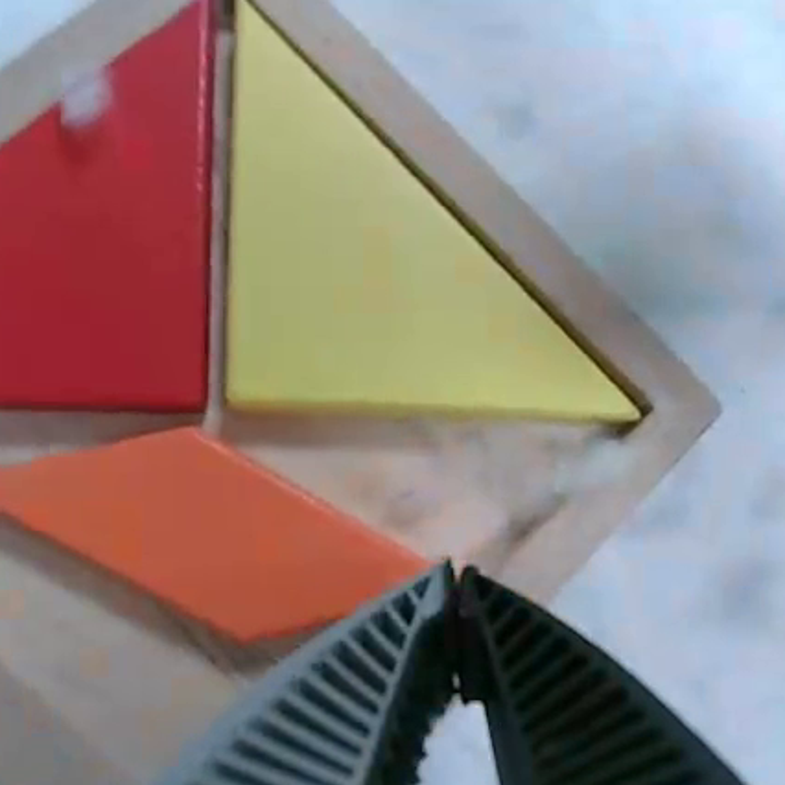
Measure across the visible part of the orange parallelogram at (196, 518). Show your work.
Actual size ~ 2.5 cm
Edge pixels: (154, 597), (234, 449)
Size in the image = sqrt((234 - 154)**2 + (597 - 449)**2) = 168 px
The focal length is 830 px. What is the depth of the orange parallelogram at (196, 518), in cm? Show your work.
Distance from the camera = focal length * actual size / size in the image = 830 * 2.5 / 168 = 12.4 cm
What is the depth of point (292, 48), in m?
0.140
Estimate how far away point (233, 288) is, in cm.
13.2
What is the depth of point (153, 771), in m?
0.127
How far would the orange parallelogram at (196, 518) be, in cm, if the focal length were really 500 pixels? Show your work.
Distance from the camera = focal length * actual size / size in the image = 500 * 2.5 / 168 = 7.4 cm
